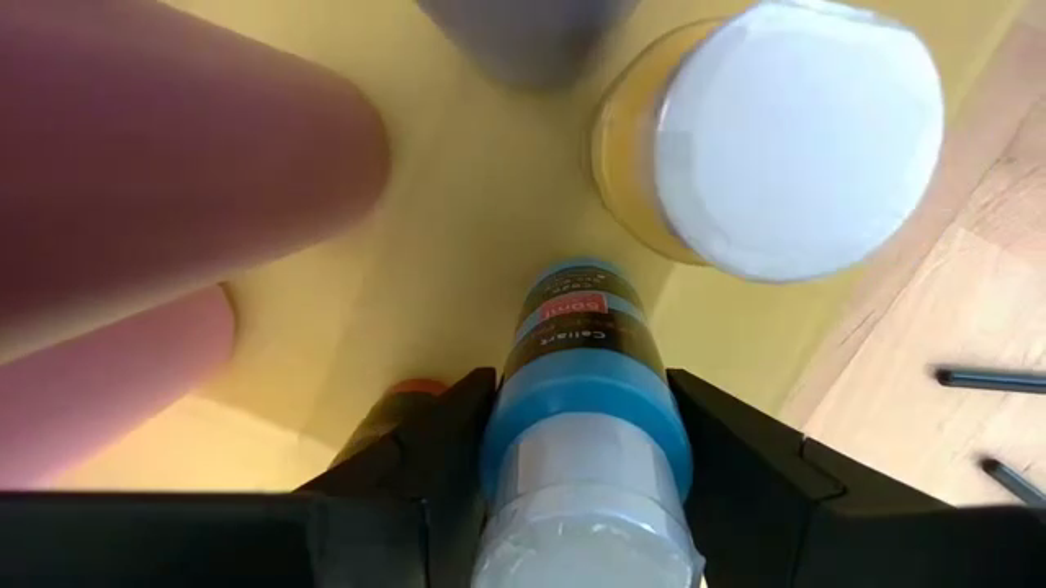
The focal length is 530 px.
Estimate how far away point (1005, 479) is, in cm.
16.3
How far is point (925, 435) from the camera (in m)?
0.162
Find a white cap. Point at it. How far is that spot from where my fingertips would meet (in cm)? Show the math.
Where the fingertips would meet: pixel (577, 391), depth ≈ 11.0 cm
White cap: pixel (801, 124), depth ≈ 4.7 cm
Forward = object depth − fingertip depth = 4.7 − 11.0 = -6.3 cm
Right of the fingertips ≈ 1.4 cm
Down from the fingertips ≈ -3.5 cm
Distance = √(forward² + right² + down²) = √((-6.3)² + 1.4² + (-3.5)²) = 7.3 cm
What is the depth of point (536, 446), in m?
0.072
